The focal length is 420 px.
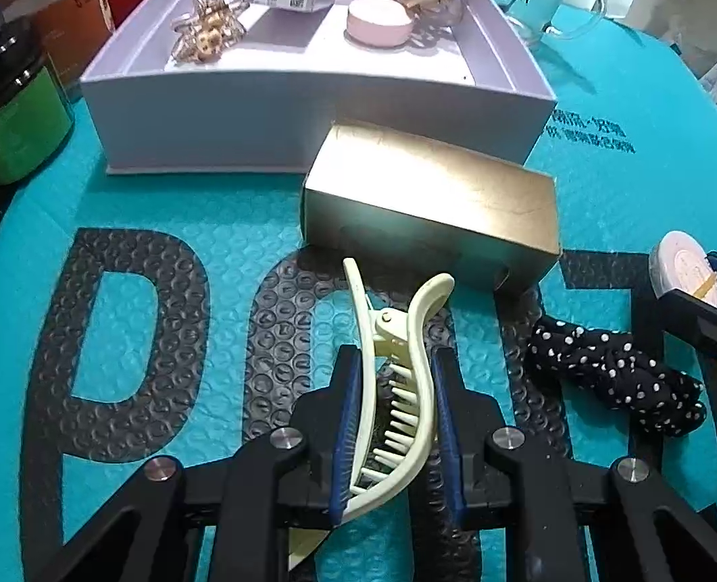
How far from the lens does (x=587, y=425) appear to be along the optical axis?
149 millimetres

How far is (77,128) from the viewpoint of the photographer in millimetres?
198

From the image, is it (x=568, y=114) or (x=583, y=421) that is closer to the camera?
(x=583, y=421)

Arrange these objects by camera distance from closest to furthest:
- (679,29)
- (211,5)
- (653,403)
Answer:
(653,403), (211,5), (679,29)

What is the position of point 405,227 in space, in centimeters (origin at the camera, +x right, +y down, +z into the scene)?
(1.7, -2.3, 14.9)

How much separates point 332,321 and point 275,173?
0.081 meters

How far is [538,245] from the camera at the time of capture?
14.2 cm

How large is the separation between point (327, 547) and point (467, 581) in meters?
0.051

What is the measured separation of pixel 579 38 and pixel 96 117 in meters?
0.435

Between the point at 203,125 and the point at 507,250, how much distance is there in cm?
13.9

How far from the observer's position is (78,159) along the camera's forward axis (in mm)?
187

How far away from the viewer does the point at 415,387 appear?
112mm

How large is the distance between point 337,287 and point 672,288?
0.143 meters

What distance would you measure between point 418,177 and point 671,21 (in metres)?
2.279

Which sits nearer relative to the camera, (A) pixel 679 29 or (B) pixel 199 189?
(B) pixel 199 189

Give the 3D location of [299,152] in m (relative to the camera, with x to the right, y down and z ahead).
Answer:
(-0.028, -0.063, 0.184)

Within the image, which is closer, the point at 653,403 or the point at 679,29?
the point at 653,403

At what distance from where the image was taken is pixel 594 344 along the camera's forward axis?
142mm

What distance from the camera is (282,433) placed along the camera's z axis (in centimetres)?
8.4

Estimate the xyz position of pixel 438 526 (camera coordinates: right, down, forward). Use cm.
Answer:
(2.6, 8.4, 12.8)

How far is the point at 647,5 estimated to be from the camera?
4.261 ft

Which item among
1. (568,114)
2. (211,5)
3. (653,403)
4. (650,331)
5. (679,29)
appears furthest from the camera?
(679,29)

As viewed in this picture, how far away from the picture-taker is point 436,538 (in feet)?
0.411
